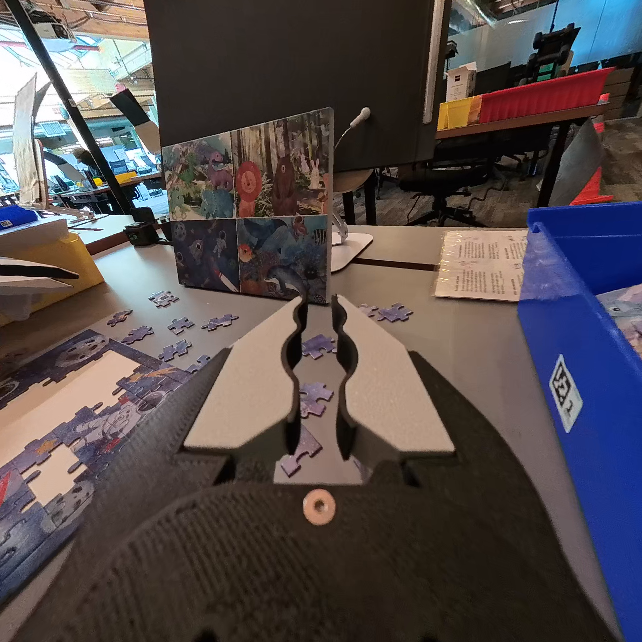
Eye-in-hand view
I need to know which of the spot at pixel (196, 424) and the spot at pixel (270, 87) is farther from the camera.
The spot at pixel (270, 87)
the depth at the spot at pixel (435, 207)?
~204.0 cm
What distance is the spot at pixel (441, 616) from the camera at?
~3.8 cm
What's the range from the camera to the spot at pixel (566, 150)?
~152.2 cm
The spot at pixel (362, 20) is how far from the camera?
~28.3 cm
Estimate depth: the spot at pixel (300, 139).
~31.8 cm
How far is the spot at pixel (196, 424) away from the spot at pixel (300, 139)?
~34.6 cm
